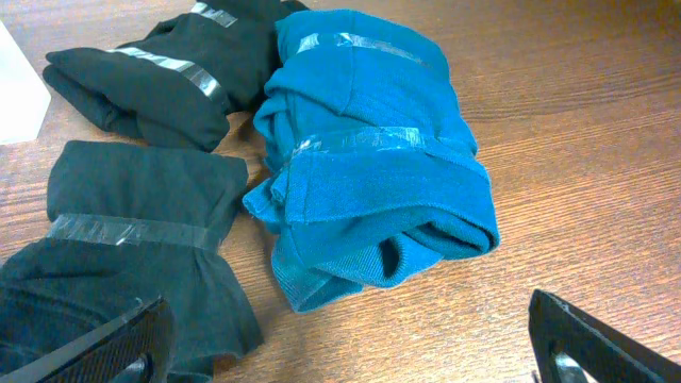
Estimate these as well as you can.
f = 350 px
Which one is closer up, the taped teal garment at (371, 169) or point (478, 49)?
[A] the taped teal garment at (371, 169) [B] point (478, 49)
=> A
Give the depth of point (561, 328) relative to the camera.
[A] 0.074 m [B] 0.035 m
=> A
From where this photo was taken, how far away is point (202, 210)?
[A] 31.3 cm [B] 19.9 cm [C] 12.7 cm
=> B
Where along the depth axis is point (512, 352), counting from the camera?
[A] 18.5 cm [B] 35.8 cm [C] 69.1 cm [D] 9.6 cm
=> A
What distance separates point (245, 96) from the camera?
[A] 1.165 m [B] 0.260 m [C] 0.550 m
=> B
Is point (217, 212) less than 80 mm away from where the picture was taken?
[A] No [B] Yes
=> A
